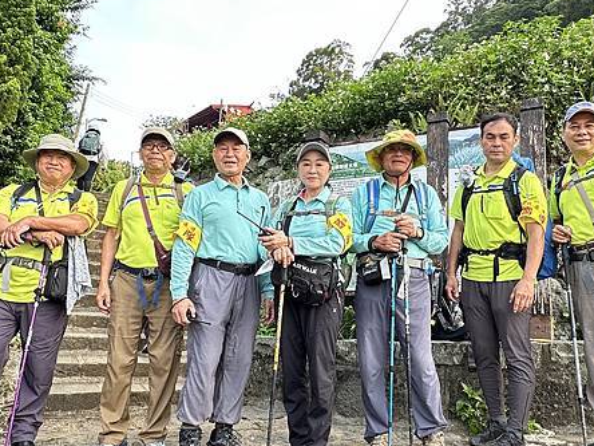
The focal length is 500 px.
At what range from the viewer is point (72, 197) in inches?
155

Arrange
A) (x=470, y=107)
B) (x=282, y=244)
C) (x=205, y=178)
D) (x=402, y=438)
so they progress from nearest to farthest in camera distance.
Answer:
1. (x=282, y=244)
2. (x=402, y=438)
3. (x=470, y=107)
4. (x=205, y=178)

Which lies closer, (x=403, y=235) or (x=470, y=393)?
(x=403, y=235)

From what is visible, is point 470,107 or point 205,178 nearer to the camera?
point 470,107

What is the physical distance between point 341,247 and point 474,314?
1141 millimetres

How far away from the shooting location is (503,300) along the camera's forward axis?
346 centimetres

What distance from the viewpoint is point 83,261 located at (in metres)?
3.88

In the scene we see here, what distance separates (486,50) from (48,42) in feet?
19.9

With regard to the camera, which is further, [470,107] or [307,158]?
[470,107]

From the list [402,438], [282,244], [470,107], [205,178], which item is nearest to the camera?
[282,244]

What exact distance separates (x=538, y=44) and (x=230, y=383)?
5349mm

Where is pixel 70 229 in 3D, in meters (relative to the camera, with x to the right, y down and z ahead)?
(-1.67, 0.05, 3.73)

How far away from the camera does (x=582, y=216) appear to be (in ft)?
11.5

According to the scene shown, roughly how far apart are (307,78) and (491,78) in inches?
738

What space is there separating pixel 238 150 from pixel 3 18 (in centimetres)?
484

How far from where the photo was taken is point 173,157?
12.9ft

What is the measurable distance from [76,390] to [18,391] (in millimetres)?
1384

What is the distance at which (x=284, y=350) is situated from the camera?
337 centimetres

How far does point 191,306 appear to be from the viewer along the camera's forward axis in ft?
11.0

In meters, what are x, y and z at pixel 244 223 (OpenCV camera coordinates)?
(-0.37, 0.00, 3.57)

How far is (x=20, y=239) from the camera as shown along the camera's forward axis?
3.58 meters

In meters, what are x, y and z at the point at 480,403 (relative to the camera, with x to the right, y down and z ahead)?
(1.57, 1.54, 4.19)

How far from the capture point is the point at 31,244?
3.71m
